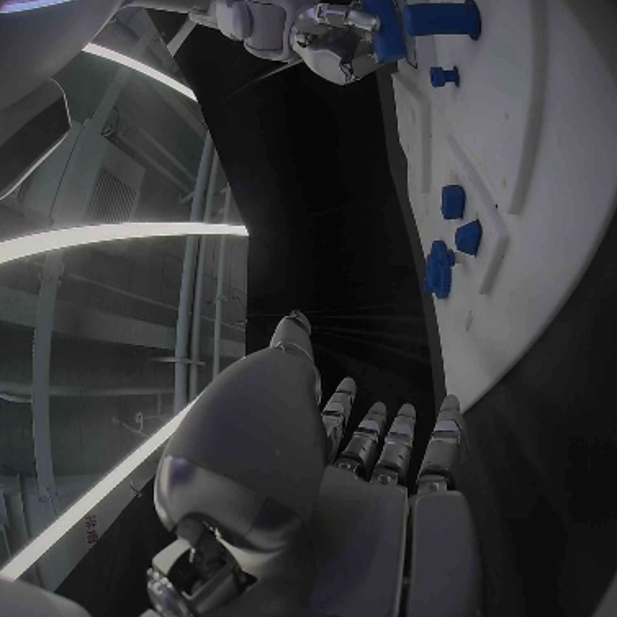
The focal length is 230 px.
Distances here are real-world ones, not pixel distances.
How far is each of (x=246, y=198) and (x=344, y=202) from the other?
0.778 metres

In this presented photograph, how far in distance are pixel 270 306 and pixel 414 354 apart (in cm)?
101.5

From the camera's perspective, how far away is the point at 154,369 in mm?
1972

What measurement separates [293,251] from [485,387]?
1.561 metres

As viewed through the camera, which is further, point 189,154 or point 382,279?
point 189,154

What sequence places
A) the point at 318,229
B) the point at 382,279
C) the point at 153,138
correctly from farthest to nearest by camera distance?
the point at 153,138 > the point at 318,229 > the point at 382,279

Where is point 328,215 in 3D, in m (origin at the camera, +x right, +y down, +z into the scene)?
(0.146, -0.541, 1.549)

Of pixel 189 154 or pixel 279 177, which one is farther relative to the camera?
pixel 189 154

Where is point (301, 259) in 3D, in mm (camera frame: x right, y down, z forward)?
(-46, -285, 1577)

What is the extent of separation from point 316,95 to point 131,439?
2929 mm

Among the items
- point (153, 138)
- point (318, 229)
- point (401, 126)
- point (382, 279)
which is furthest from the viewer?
point (153, 138)

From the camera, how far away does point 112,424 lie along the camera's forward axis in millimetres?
1546

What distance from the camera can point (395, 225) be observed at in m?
1.239

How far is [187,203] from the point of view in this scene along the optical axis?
2.544m

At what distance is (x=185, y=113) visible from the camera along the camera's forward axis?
2.455m

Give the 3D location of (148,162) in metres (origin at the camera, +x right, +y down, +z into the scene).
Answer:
(-1.899, -1.481, 2.040)

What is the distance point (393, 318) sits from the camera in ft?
3.794

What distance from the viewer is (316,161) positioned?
1345mm

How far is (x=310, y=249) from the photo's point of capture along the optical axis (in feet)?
5.124

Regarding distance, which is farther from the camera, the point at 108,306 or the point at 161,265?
the point at 161,265

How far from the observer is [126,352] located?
172.4 centimetres

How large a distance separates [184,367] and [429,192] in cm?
230.6

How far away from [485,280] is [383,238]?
1.265m
